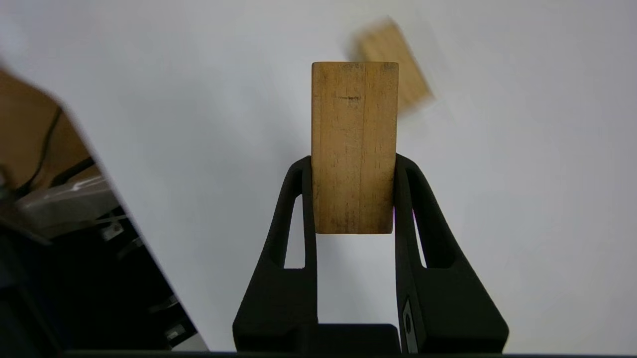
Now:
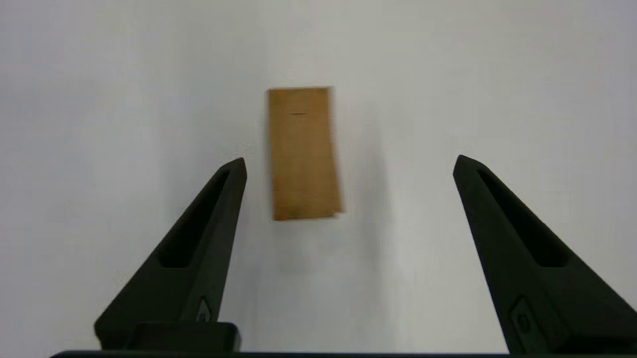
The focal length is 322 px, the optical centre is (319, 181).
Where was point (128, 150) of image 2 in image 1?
[271, 118]
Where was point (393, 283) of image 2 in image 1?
[493, 160]
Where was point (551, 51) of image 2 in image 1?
out of view
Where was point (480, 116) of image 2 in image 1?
[521, 16]
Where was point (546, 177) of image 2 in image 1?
[587, 48]
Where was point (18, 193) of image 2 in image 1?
[206, 171]
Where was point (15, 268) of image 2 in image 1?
[221, 225]
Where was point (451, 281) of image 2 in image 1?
[536, 147]
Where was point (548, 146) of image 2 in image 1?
[581, 23]
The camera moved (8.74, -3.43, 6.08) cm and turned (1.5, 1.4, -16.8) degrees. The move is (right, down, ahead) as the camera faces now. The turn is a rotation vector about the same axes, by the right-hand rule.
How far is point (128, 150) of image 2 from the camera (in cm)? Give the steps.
In image 1: (271, 118)
Lens distortion: small
Corrected for the turn = (271, 118) rotated by (-1.5, -1.4, 16.8) degrees = (282, 114)
Shift in x = 282 - 128 = 154 px
Pixels from centre = 282 - 319 = -37 px
Depth = (focal length × move right - pixels from centre × move ahead) / shift = (322 × 8.74 - (-37) × 6.08) / 154 = (2814.28 - (-224.96)) / 154 = 3039.24 / 154 = 19.7 cm
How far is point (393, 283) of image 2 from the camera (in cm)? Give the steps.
In image 1: (493, 160)
Lens distortion: small
Corrected for the turn = (493, 160) rotated by (-1.5, -1.4, 16.8) degrees = (481, 218)
Shift in x = 481 - 393 = 88 px
Pixels from centre = 481 - 319 = 162 px
Depth = (focal length × move right - pixels from centre × move ahead) / shift = (322 × 8.74 - 162 × 6.08) / 88 = (2814.28 - 984.96) / 88 = 1829.32 / 88 = 20.8 cm
